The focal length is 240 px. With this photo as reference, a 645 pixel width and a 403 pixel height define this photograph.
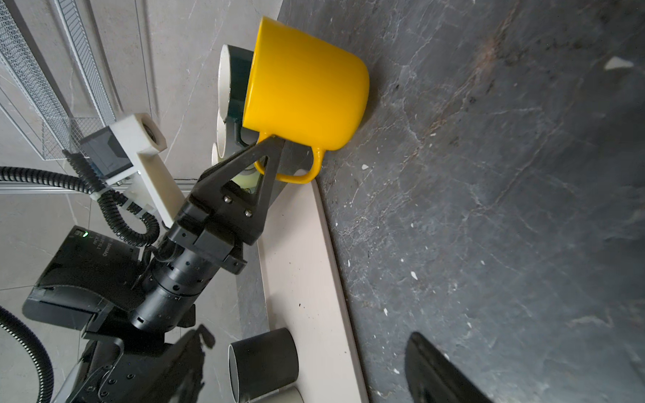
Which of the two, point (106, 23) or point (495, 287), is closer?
point (495, 287)

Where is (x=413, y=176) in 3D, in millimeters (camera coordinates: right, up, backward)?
(72, 19, -204)

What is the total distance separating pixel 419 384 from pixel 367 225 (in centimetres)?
17.1

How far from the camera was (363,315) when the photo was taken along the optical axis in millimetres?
260

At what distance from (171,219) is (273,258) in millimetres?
301

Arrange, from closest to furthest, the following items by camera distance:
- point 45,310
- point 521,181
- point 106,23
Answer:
point 521,181 → point 45,310 → point 106,23

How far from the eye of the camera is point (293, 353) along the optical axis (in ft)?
1.295

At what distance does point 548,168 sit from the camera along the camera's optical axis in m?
0.136

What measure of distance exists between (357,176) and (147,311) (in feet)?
0.771

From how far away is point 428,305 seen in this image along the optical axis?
0.642 ft

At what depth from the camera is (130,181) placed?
188mm

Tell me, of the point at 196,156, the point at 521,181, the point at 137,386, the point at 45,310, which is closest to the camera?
the point at 137,386

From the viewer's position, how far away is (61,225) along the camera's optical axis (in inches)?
27.39

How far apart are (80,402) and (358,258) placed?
0.933 feet

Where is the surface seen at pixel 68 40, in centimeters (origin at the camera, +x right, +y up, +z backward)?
(-45.2, 27.0, -40.2)

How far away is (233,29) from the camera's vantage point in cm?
46.6

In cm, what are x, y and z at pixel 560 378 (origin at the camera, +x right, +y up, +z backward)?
(12.0, -8.4, -13.4)

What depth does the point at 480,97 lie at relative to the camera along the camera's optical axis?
0.162 metres

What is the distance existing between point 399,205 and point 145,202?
0.219 metres

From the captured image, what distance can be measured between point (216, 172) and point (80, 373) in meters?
0.226

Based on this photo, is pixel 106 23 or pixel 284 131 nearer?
pixel 284 131

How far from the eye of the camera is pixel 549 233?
0.136 m

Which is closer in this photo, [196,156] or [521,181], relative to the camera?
[521,181]
